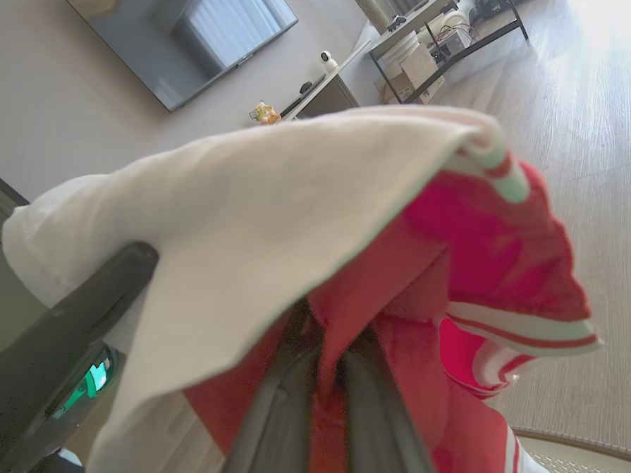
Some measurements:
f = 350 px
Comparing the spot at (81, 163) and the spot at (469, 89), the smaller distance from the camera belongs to the spot at (81, 163).
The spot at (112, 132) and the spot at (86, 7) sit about 1.9 ft from each other.
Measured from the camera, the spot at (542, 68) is 4.5 ft away.
